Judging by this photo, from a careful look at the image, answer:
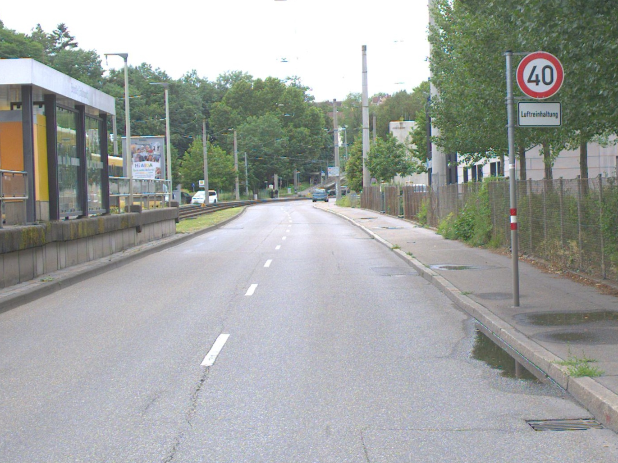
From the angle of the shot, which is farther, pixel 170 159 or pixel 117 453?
pixel 170 159

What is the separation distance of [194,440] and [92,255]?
2056cm

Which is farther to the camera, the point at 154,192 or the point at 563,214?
the point at 154,192

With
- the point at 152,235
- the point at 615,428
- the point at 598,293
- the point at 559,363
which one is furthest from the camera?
the point at 152,235

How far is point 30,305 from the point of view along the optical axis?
69.5 ft

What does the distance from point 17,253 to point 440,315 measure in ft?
21.9

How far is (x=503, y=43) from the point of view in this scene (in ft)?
93.4

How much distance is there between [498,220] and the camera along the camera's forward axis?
3854 centimetres

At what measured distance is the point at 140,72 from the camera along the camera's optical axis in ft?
133

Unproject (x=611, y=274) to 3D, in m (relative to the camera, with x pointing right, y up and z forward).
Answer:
(4.73, -0.66, 24.12)

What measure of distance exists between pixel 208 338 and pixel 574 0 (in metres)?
5.52

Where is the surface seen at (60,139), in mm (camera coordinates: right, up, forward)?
(-4577, 1688, 28449)

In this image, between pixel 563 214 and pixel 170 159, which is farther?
pixel 170 159

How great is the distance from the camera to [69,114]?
28595mm

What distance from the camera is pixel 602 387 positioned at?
38.9 ft

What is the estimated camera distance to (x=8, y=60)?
25587 mm

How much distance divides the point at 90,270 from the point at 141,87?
1310 centimetres

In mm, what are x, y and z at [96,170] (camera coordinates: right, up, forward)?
(-4414, 1253, 32153)

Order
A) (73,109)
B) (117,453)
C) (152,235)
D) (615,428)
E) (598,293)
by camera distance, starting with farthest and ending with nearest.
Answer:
1. (152,235)
2. (73,109)
3. (598,293)
4. (615,428)
5. (117,453)

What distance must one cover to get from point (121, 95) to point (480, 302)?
15.9 m

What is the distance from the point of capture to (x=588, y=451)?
963cm

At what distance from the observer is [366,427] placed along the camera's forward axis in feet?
35.1

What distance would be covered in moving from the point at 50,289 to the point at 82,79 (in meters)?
7.27
